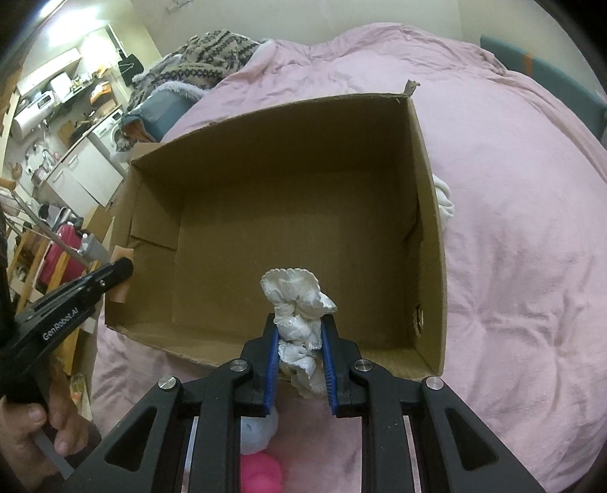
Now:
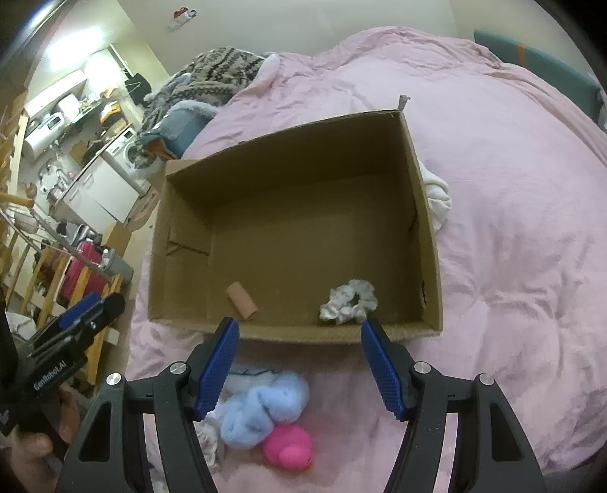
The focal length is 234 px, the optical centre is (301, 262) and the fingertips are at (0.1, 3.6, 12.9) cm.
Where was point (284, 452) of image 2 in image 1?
[250, 484]
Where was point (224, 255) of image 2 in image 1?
[193, 253]
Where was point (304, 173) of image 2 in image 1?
[288, 162]
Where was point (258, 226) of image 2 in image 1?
[231, 221]
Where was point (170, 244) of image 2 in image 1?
[131, 239]
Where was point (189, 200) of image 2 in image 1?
[156, 189]
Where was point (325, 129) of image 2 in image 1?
[318, 110]
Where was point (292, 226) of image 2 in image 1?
[270, 225]
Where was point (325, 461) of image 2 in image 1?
[297, 491]
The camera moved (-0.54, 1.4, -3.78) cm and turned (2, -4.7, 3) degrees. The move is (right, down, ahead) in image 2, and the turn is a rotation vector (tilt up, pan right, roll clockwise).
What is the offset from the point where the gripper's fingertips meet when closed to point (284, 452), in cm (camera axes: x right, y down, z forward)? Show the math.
Match in image 1: (250, 484)
Lens distortion: too large to triangulate
Estimated depth ~ 14.4 cm
Right of the camera ~ -1.5 cm
Down from the camera ~ 15.5 cm
From the fingertips = (right, down, depth) - fingertips = (-1.5, 15.5, 14.4) - (0.1, 3.6, 12.9) = (-1.6, 11.9, 1.5) cm
Between the fingers? no
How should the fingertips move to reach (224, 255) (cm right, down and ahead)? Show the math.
Match in image 1: (193, 253)
Lens distortion: too large to triangulate
Estimated depth ~ 31.7 cm
Right of the camera ~ -10.9 cm
Down from the camera ~ -1.1 cm
From the fingertips = (right, down, depth) - fingertips = (-10.9, -1.1, 31.7) - (0.1, 3.6, 12.9) = (-11.0, -4.7, 18.8) cm
Between the fingers? no
